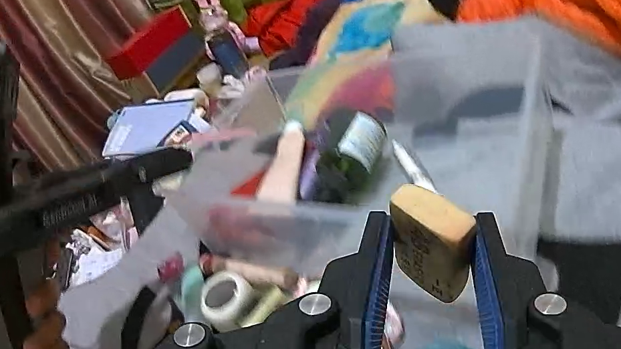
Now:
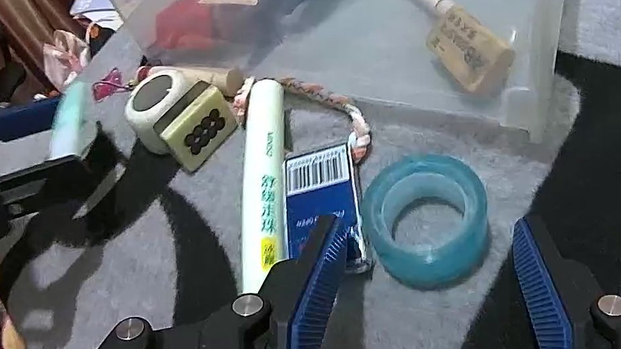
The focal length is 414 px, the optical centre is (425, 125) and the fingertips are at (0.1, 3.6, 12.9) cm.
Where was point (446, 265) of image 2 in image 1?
out of view
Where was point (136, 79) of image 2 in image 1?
[200, 269]
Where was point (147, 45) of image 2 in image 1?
[202, 231]
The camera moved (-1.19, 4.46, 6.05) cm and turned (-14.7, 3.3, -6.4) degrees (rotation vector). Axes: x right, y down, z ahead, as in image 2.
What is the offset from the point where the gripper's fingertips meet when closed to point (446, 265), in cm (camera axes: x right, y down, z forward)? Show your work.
Match in image 1: out of view, so can't triangulate
Estimated depth ~ 11.7 cm
Right of the camera = (x - centre x) * depth / focal length = (446 - 425) * 11.7 / 414 = 0.6 cm
Down from the camera = (y - centre y) * depth / focal length = (265 - 125) * 11.7 / 414 = 4.0 cm
From the fingertips = (right, down, depth) - fingertips = (0.6, 4.0, 11.7) - (0.1, 3.6, 12.9) = (0.5, 0.4, -1.2) cm
Between the fingers? yes
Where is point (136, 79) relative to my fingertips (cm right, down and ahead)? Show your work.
Match in image 1: (200, 269)
Lens distortion: too large to triangulate
Estimated depth ~ 20.6 cm
Right of the camera ~ -17.6 cm
Down from the camera ~ -2.8 cm
From the fingertips = (right, down, depth) - fingertips = (-17.6, -2.8, 20.6) - (0.1, 3.6, 12.9) = (-17.7, -6.4, 7.7) cm
Between the fingers? no
